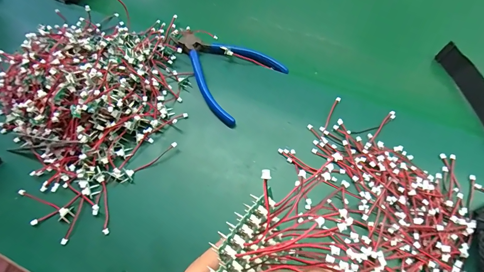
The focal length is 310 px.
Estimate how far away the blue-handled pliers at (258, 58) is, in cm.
36.3
